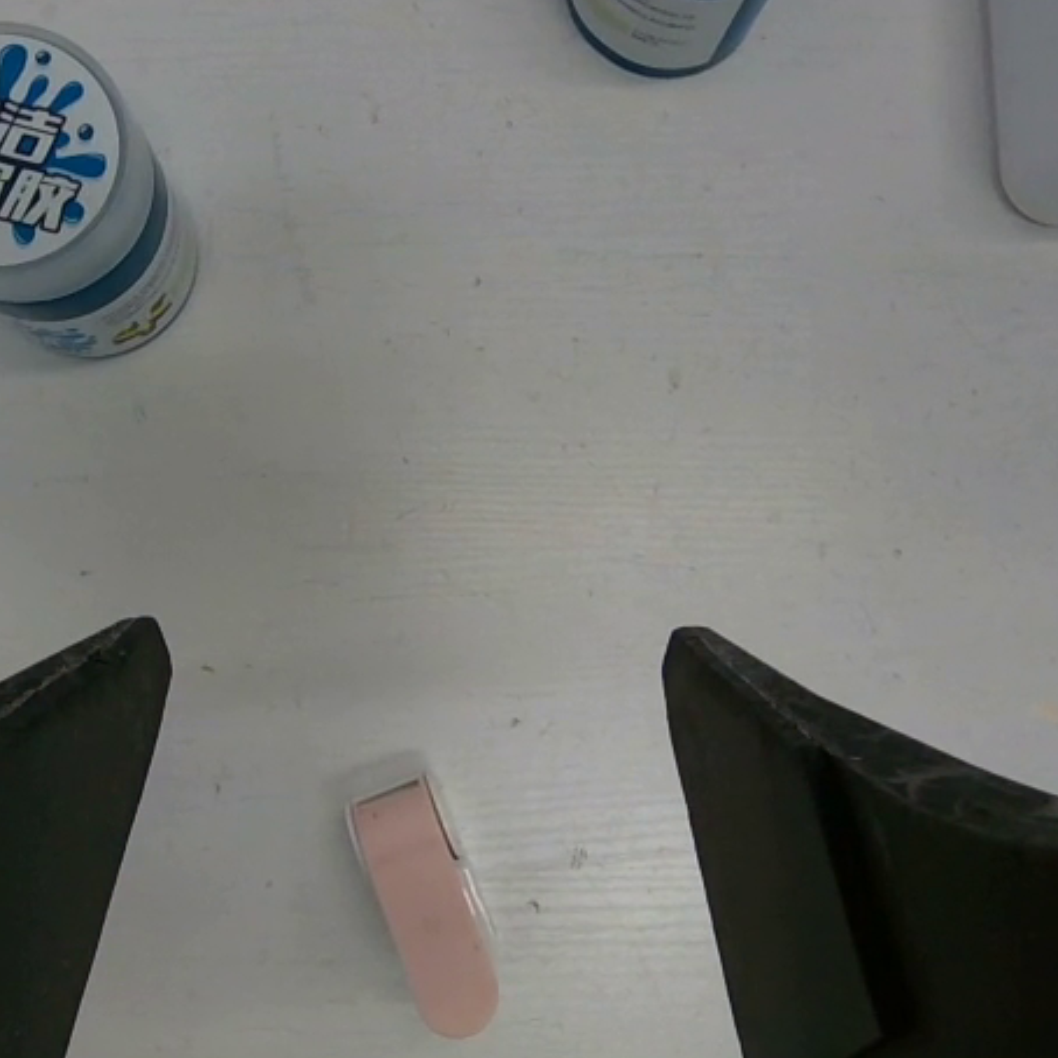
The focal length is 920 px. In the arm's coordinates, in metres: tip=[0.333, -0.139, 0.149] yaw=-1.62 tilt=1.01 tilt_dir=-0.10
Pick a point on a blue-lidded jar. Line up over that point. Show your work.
Blue-lidded jar: at (660, 26)
Where the gripper would land: (397, 651)
Offset right in the picture ≈ 0.077 m
Offset up in the picture ≈ 0.184 m
Picture right, in the arm's axes = (cos(yaw), sin(yaw)) = (cos(-1.62), sin(-1.62)) = (-0.049, -0.999)
Picture up, in the arm's axes = (-sin(yaw), cos(yaw)) = (0.999, -0.049)
Move = offset right * picture right + offset up * picture up = 0.077 * (-0.049, -0.999) + 0.184 * (0.999, -0.049) = (0.180, -0.086) m
New position = tip + move = (0.333, -0.139) + (0.180, -0.086) = (0.513, -0.225) m
Length of the move = sqrt(0.180^2 + (-0.086)^2) = 0.199 m
Lined up before the move (within 0.02 m)? 0.199 >= 0.02, so no
